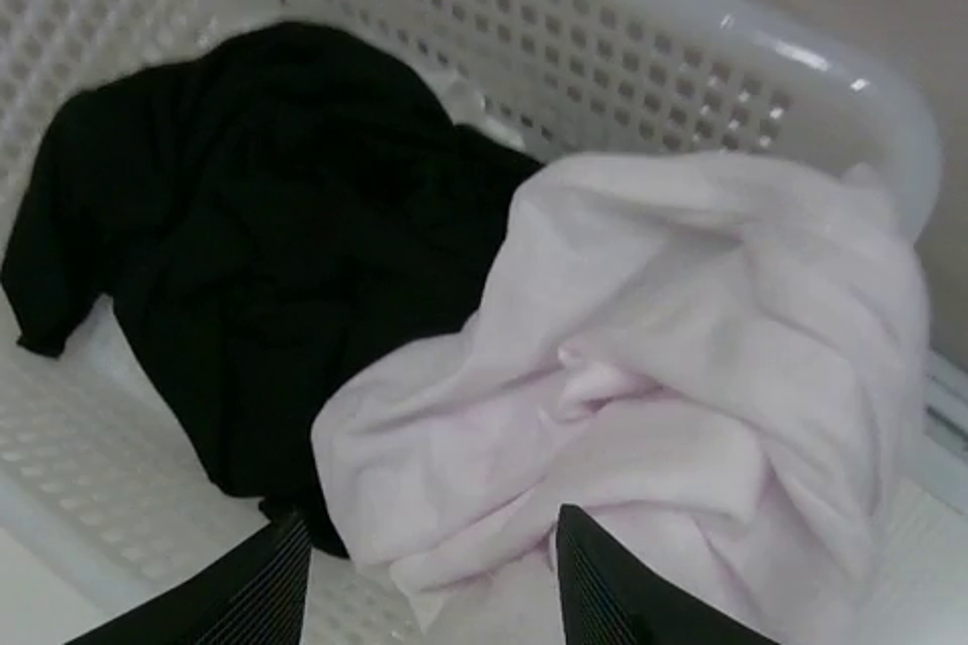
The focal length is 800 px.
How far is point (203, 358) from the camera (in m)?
0.33
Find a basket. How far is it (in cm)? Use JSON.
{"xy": [595, 45], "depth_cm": 27.2}
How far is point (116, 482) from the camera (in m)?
0.31
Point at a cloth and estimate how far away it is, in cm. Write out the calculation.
Location: (279, 207)
Edges: (164, 397), (359, 38)
Size in the image = √((359 − 164)² + (397 − 38)²) = 409 px
True size ≈ 16.9 cm
Depth = focal length × true size ÷ size in the image = 800 × 16.9 ÷ 409 = 33.1 cm
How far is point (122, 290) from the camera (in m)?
0.34
